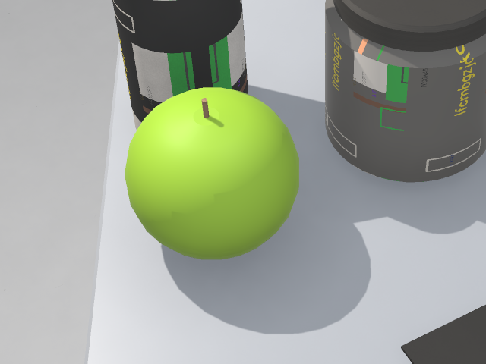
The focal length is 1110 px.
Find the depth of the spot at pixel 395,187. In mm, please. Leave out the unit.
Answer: 558
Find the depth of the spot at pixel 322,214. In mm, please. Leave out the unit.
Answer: 549
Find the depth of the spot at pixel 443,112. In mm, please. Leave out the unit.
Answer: 517
